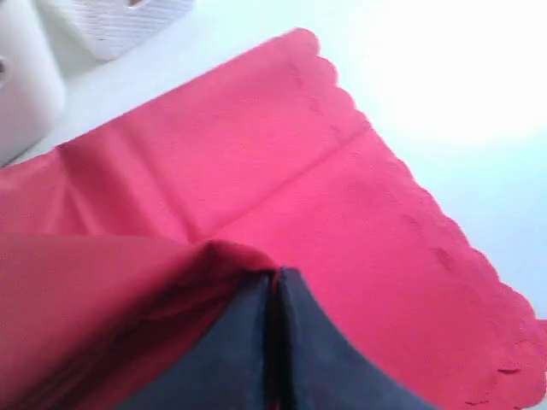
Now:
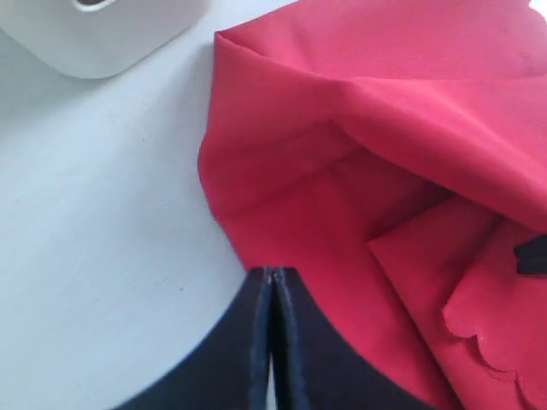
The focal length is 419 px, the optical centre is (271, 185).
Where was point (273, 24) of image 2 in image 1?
[104, 130]
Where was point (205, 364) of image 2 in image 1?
on the gripper
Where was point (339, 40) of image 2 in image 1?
[167, 134]
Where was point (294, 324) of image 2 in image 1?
on the gripper
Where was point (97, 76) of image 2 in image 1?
out of view
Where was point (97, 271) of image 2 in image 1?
out of view
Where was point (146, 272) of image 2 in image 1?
out of view
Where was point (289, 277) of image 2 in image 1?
on the gripper
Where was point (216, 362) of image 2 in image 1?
on the gripper
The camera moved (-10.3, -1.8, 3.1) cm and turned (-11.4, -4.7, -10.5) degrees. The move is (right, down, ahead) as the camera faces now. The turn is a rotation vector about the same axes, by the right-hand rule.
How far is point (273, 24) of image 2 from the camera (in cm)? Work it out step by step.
Same point in image 1: (104, 130)
Lens distortion: small
Without the rotation = (104, 130) rotated by (11.4, 4.7, 10.5) degrees = (155, 17)
Disparity in x = 155 - 273 = -118 px
Pixels from centre = 155 - 271 = -116 px
Depth = (focal length * move right - pixels from centre * move ahead) / disparity = (419 * (-10.3) - (-116) * 3.1) / (-118) = (-4315.7 - (-359.6)) / (-118) = -3956.1 / (-118) = 33.5 cm
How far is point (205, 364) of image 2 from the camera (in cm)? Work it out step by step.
Same point in image 1: it moves with the camera, so can't triangulate
Depth ~ 7.0 cm
